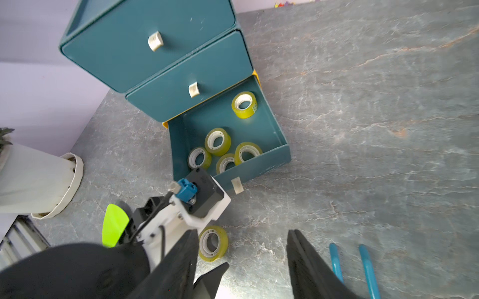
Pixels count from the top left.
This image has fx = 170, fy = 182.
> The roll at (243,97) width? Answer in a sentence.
From the image, the width of the roll at (243,97) is estimated at 4.7cm.
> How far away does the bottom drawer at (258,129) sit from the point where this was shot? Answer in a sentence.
Relative to the camera, the bottom drawer at (258,129) sits at a depth of 31.7cm.
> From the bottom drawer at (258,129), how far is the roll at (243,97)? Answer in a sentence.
Between the bottom drawer at (258,129) and the roll at (243,97), the distance is 7.1cm.
